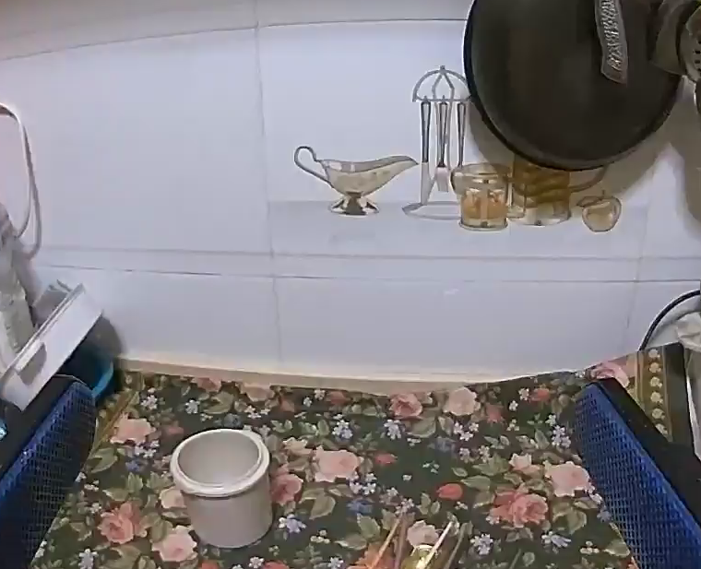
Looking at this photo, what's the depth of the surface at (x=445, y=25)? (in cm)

54.2

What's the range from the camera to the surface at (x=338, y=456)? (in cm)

64.4

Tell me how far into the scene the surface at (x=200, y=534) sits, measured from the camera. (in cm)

51.5

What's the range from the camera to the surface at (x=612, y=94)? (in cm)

48.4

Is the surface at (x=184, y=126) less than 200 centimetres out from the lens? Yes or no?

Yes.

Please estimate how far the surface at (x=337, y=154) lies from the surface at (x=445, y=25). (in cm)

18.5

